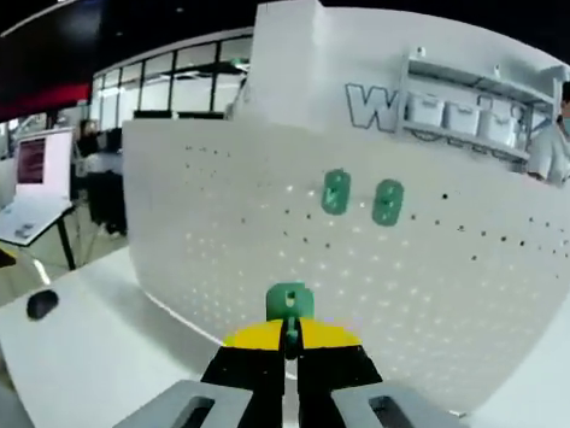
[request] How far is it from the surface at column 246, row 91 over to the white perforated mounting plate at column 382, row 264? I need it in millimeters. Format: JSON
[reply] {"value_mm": 2732}
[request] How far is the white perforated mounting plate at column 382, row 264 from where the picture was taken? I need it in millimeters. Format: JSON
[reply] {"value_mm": 246}
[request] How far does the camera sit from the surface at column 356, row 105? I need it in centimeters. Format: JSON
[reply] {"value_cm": 244.6}
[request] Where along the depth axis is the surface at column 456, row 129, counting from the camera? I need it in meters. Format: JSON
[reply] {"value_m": 1.605}
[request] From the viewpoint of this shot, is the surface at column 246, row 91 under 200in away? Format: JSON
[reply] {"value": true}
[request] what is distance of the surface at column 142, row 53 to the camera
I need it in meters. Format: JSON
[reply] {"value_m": 3.922}
